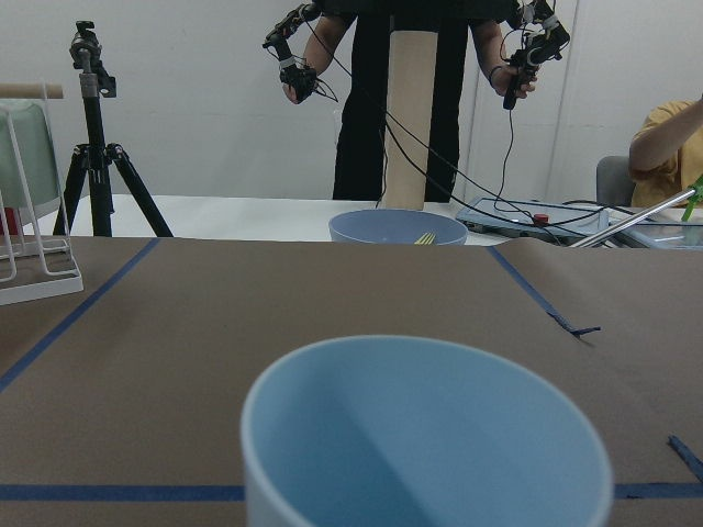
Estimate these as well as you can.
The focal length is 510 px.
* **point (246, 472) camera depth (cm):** 12
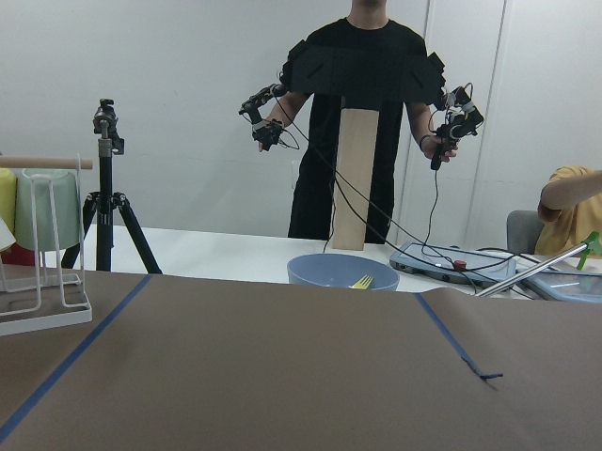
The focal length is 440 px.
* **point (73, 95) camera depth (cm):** 230
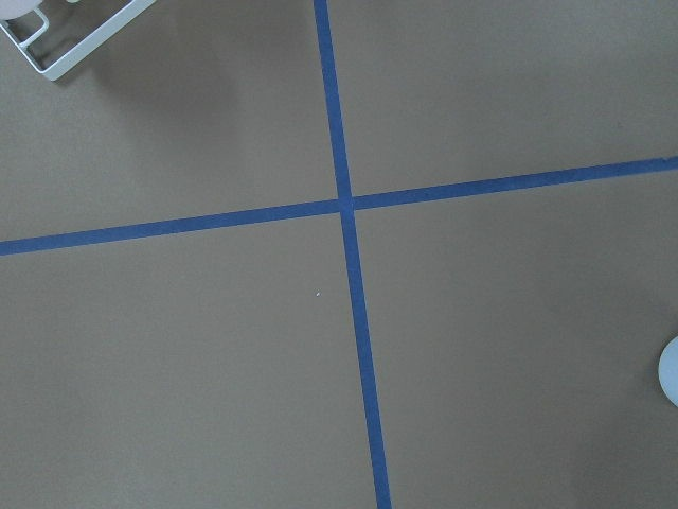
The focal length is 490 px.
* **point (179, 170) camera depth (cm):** 36
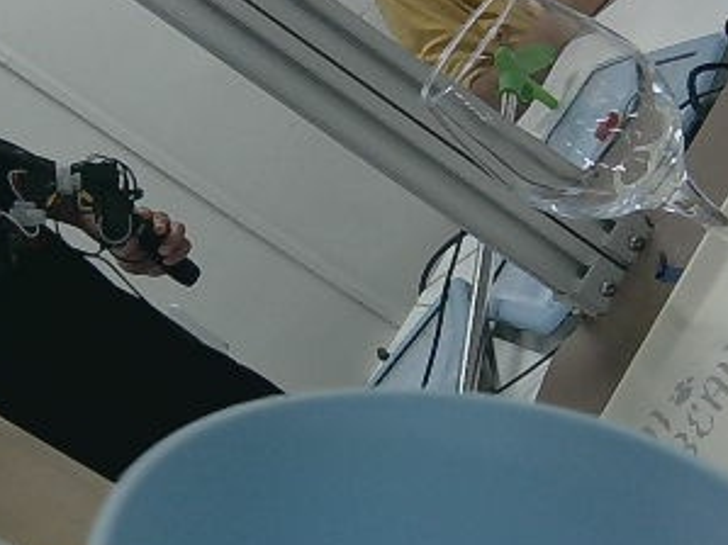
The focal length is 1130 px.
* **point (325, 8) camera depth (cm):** 62
